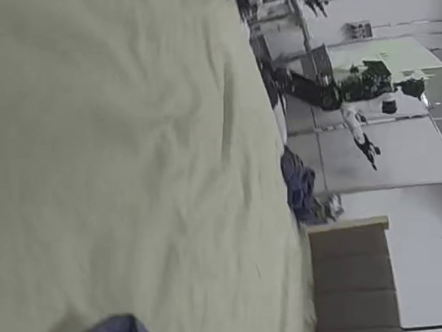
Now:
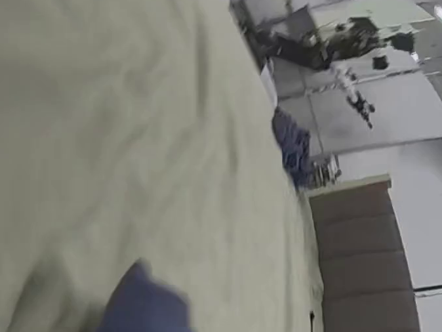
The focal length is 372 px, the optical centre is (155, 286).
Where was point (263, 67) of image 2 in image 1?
[276, 103]
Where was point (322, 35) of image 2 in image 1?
[336, 76]
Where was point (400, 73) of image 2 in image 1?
[408, 117]
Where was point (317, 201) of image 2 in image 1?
[316, 237]
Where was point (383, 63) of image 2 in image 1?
[392, 107]
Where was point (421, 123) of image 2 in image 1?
[425, 168]
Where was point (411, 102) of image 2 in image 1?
[417, 146]
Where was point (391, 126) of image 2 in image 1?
[395, 169]
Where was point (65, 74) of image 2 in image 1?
[133, 123]
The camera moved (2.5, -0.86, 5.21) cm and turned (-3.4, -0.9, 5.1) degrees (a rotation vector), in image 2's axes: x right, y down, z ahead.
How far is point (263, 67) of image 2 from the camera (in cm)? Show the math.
Match in image 1: (276, 103)
Lens distortion: too large to triangulate
Depth by eye ≈ 231.2 cm
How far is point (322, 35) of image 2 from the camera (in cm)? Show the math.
Match in image 1: (336, 76)
Lens distortion: too large to triangulate
Depth by eye ≈ 233.7 cm
